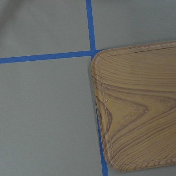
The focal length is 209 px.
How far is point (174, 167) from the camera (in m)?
0.367
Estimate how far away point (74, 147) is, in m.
0.372
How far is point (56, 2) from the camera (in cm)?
39.4
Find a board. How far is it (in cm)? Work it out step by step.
Location: (156, 108)
Edges: (151, 45), (168, 165)
Size in the image = sqrt((168 - 151)^2 + (165 - 45)^2) = 121 px
Real size ≈ 21.1 cm
Depth = focal length * real size / size in the image = 209 * 21.1 / 121 = 36.4 cm
